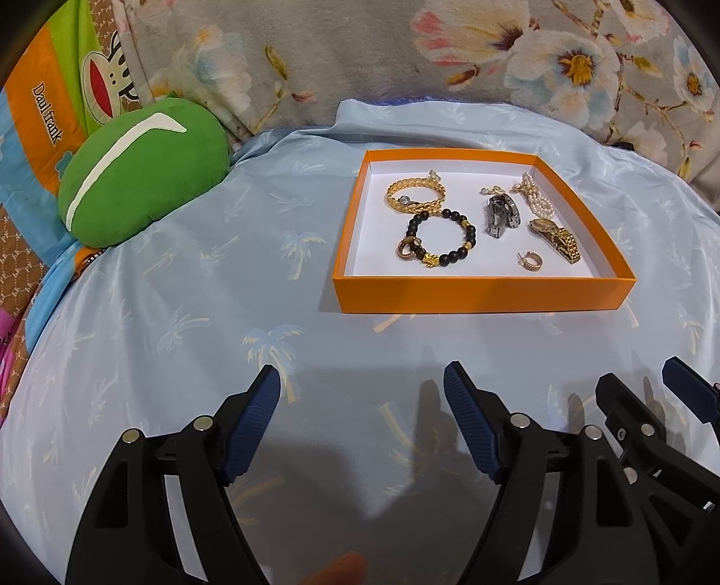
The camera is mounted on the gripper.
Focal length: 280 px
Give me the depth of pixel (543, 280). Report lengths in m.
Pixel (543, 280) sits about 0.131 metres away.
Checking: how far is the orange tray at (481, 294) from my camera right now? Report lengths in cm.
Depth: 14.5 centimetres.
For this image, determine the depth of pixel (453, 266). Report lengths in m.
Roughly 0.188 metres.
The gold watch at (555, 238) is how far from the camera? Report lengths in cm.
Its depth is about 18.3 centimetres.
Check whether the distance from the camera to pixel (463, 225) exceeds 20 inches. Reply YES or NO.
NO
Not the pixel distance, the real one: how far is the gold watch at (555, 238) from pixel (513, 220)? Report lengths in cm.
Around 4.1 centimetres, point to point.
